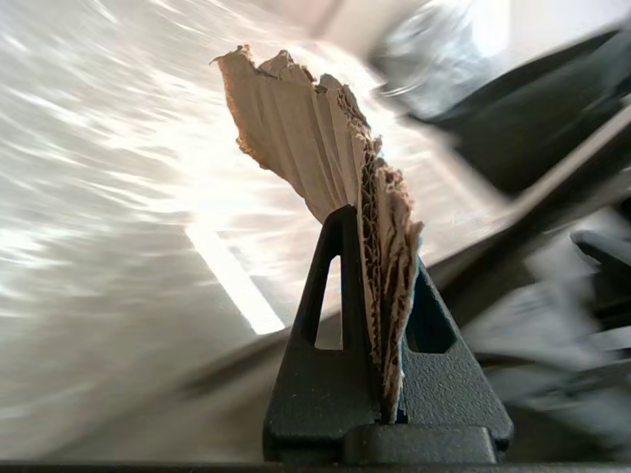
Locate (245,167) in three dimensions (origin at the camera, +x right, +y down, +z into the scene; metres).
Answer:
(-0.052, -0.052, 0.322)

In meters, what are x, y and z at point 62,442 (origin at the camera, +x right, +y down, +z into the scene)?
(-0.075, 0.062, 0.127)

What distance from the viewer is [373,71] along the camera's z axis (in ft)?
3.193

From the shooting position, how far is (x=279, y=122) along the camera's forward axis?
139mm

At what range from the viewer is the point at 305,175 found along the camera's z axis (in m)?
0.139

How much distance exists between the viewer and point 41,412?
12.9 centimetres

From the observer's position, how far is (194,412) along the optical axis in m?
0.158

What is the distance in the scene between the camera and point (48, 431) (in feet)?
0.416

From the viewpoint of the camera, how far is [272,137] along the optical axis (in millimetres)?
145

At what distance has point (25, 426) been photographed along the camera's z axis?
12.5 cm

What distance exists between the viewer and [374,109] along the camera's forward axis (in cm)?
76.2
